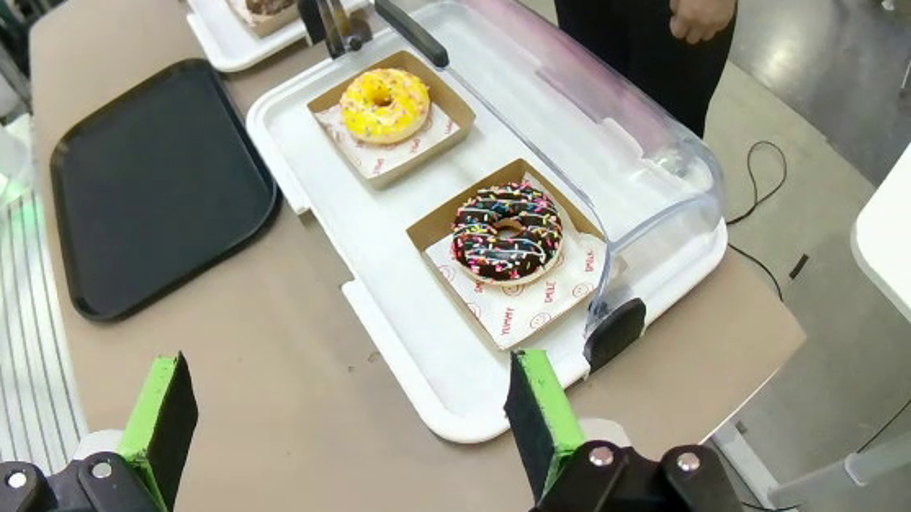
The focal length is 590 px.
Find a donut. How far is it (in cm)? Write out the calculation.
Location: (516, 208)
Opposite edges: (453, 233), (561, 233)
Size in pixels = 561 - 453 = 108 px
Physical size: about 9.0 cm
Depth = focal length * physical size / size in pixels = 590 * 9.0 / 108 = 49.2 cm
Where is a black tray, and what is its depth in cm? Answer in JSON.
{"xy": [164, 187], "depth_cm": 66.3}
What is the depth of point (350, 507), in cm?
41.0
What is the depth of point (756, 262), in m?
1.311
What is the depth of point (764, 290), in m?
0.437
